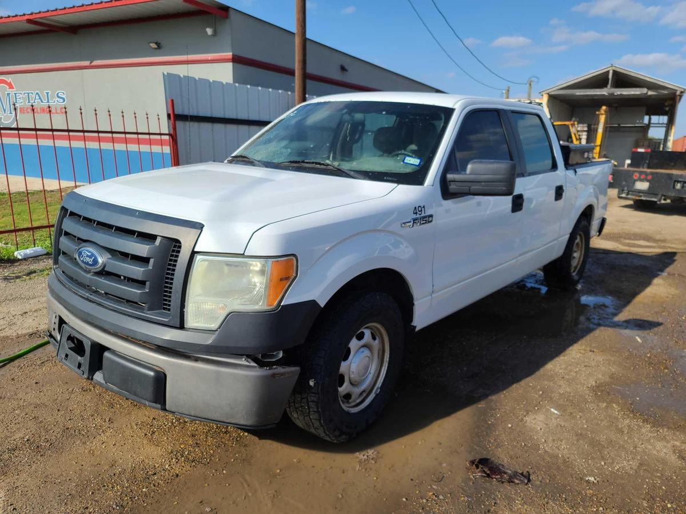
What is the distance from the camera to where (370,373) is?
2939mm

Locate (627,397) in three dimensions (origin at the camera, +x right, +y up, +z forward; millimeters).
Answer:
(1935, -957, 3502)

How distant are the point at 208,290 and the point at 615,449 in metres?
2.41

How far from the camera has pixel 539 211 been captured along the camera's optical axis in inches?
176

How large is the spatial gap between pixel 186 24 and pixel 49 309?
38.9 ft

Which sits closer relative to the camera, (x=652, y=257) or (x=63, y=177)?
(x=652, y=257)

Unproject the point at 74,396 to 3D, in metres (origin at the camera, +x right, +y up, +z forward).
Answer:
(-1.68, -0.87, 3.24)

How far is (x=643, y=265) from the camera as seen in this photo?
7.25 metres

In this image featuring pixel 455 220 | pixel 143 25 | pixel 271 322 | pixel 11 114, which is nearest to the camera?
pixel 271 322

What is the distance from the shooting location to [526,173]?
4.23 m

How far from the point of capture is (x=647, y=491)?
2564 millimetres

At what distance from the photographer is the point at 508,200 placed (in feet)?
12.9

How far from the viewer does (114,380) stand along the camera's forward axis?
8.00ft

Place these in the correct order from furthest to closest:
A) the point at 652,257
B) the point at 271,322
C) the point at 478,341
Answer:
the point at 652,257
the point at 478,341
the point at 271,322

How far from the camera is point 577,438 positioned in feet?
9.83

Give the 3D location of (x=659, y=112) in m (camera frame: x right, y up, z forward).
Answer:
(15.05, 6.85, 24.48)

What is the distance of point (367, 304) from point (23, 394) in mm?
2300

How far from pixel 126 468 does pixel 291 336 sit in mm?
1165

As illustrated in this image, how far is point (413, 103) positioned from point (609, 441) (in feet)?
8.20

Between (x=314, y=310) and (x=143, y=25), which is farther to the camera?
(x=143, y=25)

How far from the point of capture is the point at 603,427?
123 inches

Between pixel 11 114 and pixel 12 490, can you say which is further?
pixel 11 114

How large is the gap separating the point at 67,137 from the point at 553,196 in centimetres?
1469
